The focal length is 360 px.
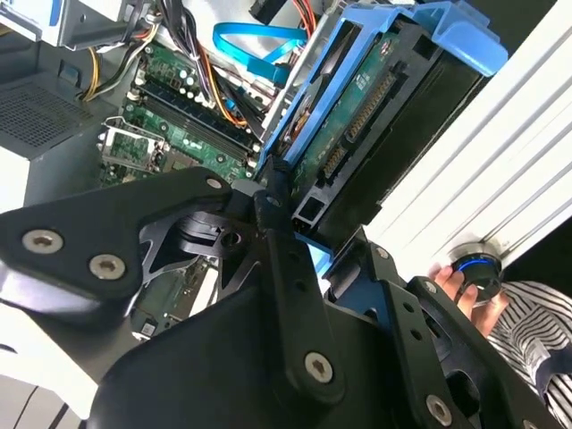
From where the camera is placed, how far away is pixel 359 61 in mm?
126

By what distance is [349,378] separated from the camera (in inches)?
2.81

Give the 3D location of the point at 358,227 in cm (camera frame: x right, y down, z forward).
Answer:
(2.7, 0.5, 13.0)

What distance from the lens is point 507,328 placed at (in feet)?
1.968

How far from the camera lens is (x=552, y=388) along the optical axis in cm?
52.4

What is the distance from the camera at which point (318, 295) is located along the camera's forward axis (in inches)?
3.17

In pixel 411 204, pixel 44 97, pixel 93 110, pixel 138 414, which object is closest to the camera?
pixel 138 414

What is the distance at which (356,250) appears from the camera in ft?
0.409

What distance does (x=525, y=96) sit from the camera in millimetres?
374

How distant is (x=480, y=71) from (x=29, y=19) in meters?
0.269

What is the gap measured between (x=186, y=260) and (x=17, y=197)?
30.0 cm

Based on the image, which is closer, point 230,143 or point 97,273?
point 97,273

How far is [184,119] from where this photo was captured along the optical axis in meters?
0.400

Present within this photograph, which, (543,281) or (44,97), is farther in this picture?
(543,281)

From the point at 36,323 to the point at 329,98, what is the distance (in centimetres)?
11.7

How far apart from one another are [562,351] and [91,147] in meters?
0.710

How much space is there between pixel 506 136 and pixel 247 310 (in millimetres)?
427

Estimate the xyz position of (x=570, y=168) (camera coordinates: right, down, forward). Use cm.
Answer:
(33.3, -5.2, 40.8)

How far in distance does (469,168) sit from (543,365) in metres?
0.356

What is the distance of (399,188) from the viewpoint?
1.469 ft

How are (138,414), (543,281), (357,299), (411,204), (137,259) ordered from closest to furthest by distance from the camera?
(138,414)
(137,259)
(357,299)
(411,204)
(543,281)

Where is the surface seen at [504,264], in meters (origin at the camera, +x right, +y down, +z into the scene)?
(0.306, 0.073, 0.488)
